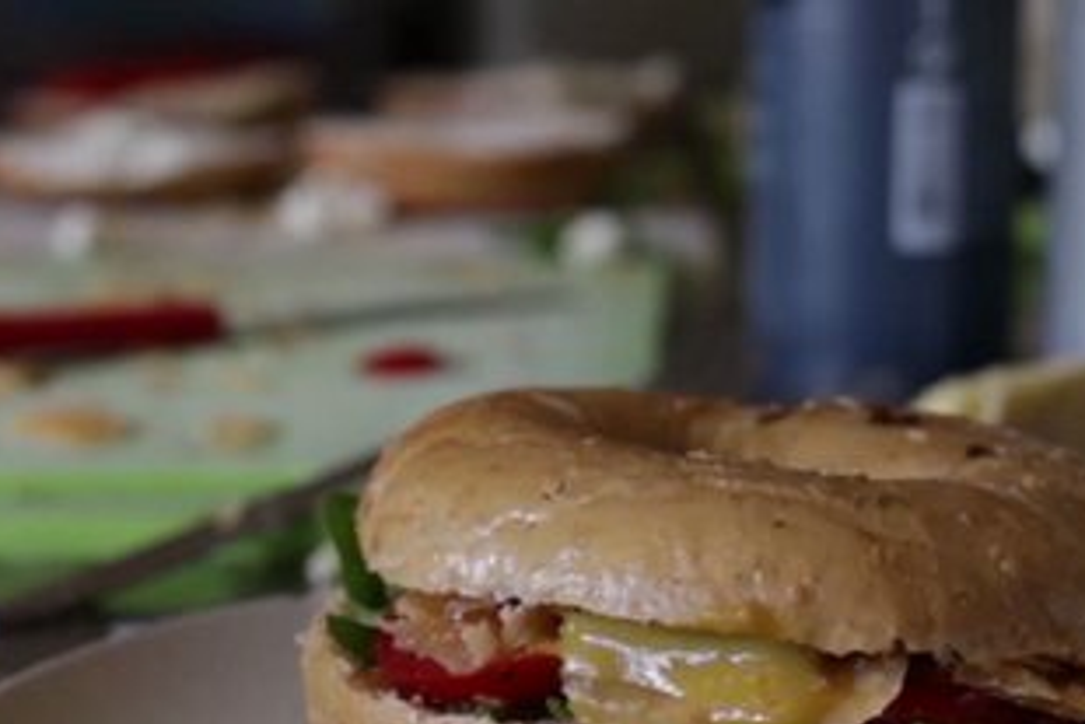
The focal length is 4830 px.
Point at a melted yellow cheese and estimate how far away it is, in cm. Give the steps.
Position in the image: (715, 683)
Edges: (565, 669), (894, 697)
Size in pixels = √((894 − 565)² + (697 − 669)²) = 330 px
Physical size ≈ 4.0 cm
Depth = focal length × physical size / size in pixels = 4830 × 4.0 / 330 = 58.5 cm
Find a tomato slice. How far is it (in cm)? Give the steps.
Position in the image: (467, 683)
Edges: (376, 666), (558, 687)
Size in pixels = √((558 − 376)² + (687 − 666)²) = 183 px
Physical size ≈ 2.3 cm
Depth = focal length × physical size / size in pixels = 4830 × 2.3 / 183 = 60.7 cm
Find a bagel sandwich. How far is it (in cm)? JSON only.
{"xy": [764, 645], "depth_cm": 58.3}
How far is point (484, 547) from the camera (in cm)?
59.7
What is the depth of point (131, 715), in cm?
67.5
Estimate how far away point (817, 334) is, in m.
0.91
